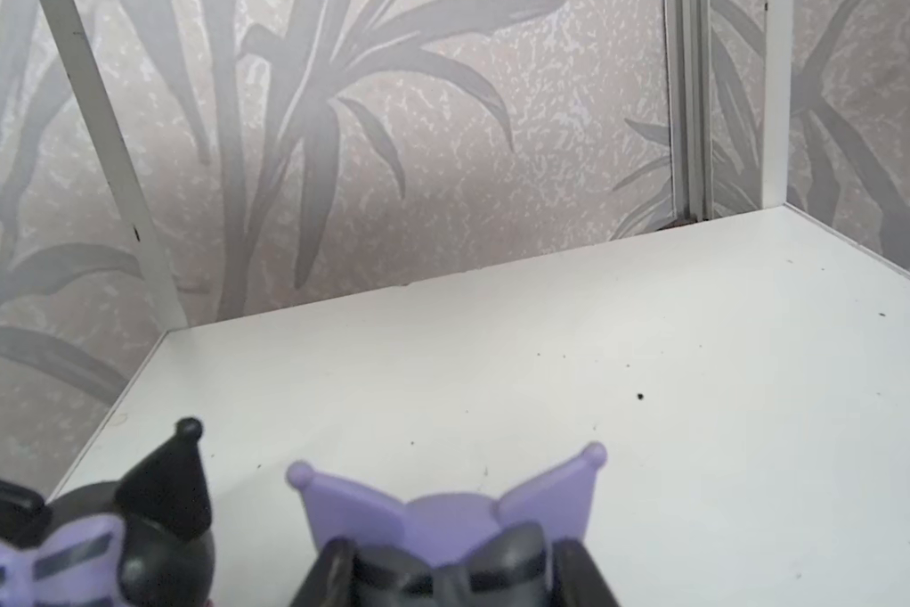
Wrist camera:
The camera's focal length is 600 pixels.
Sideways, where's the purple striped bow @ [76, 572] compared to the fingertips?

Compared with the fingertips, the purple striped bow @ [76, 572] sits off to the side by 5.8 centimeters left.

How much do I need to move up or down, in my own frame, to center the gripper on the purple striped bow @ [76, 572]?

To bring the jaws onto the purple striped bow @ [76, 572] vertically in the wrist view, the gripper should travel 0.3 centimeters up.

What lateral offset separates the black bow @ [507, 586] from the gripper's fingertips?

I need to move sideways to line up with the black bow @ [507, 586], and the move is 0.8 centimeters right.

